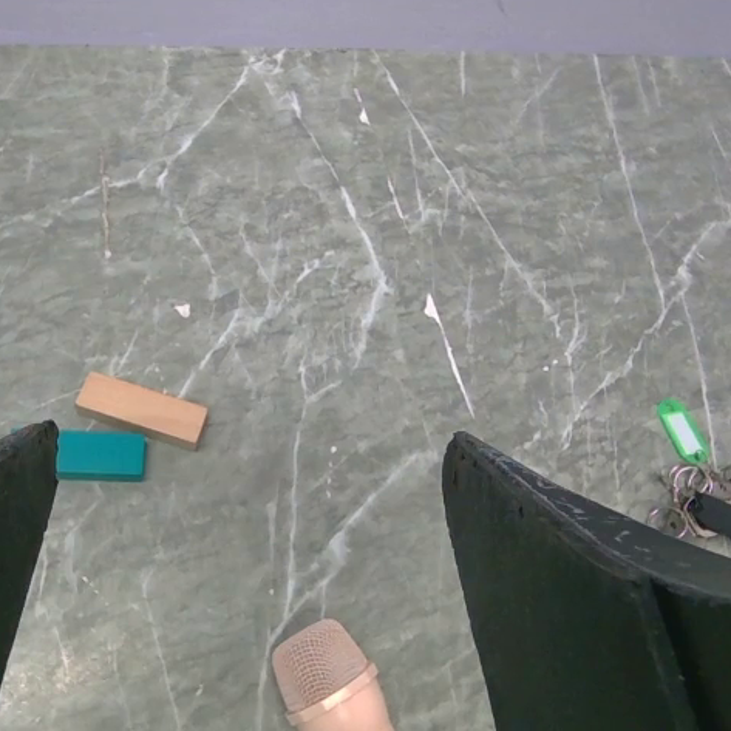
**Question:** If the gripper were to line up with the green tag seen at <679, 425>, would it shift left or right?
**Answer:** That's right.

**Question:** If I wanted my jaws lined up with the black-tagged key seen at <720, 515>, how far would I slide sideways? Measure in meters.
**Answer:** 0.293 m to the right, more or less.

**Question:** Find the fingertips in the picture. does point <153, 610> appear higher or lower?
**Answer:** Point <153, 610> is lower in the picture.

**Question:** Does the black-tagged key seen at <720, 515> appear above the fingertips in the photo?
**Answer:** No.

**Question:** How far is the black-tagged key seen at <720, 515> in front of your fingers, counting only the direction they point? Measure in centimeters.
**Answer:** Something like 11.6 cm.

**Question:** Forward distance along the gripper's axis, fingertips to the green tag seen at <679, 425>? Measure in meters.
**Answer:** The green tag seen at <679, 425> is 0.184 m ahead.

